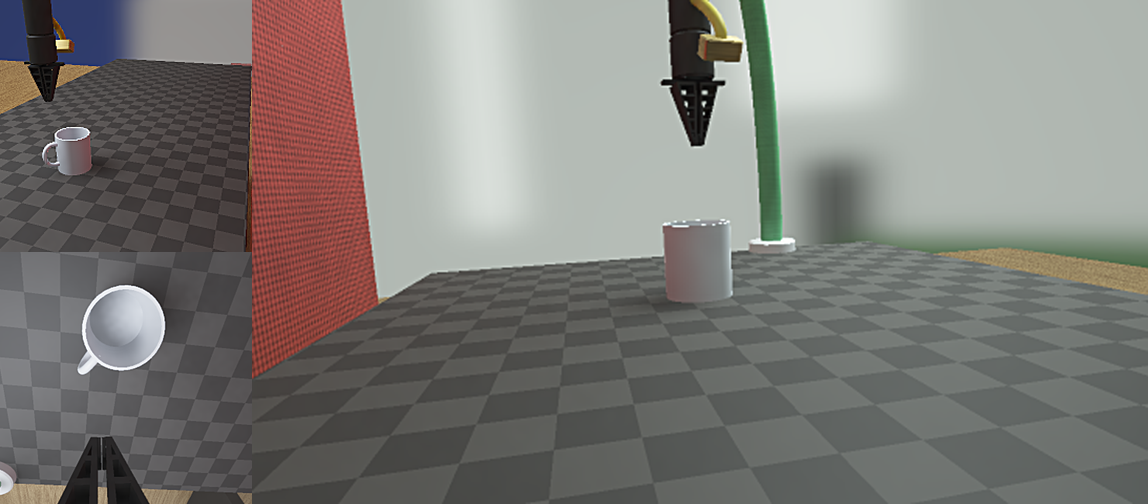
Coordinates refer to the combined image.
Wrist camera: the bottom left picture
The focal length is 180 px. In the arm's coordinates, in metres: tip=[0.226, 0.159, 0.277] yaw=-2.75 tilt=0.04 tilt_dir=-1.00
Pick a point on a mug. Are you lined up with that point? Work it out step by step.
Mug: pixel (122, 329)
Going straight down, the gripper lands at: (100, 355)
Error right in the image ≈ 0.033 m
Error up in the image ≈ 0.040 m
Image right, in the arm's axes = (cos(yaw), sin(yaw)) = (cos(-2.75), sin(-2.75)) = (-0.924, -0.382)
Image up, in the arm's axes = (-sin(yaw), cos(yaw)) = (0.382, -0.924)
Move = error right × image right + error up × image up = 0.033 × (-0.924, -0.382) + 0.040 × (0.382, -0.924) = (-0.015, -0.050) m
Target = tip + move = (0.226, 0.159) + (-0.015, -0.050) = (0.211, 0.109) m
Distance to move = √((-0.015)² + (-0.050)²) = 0.052 m
Lined up (within 0.02 m)? 0.052 ≥ 0.02, so no
